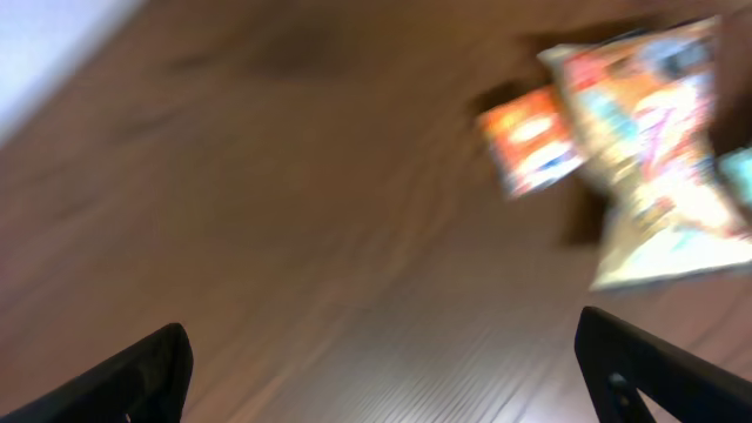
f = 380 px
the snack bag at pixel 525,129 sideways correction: right by 13.2cm
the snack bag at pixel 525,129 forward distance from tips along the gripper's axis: 26.0cm
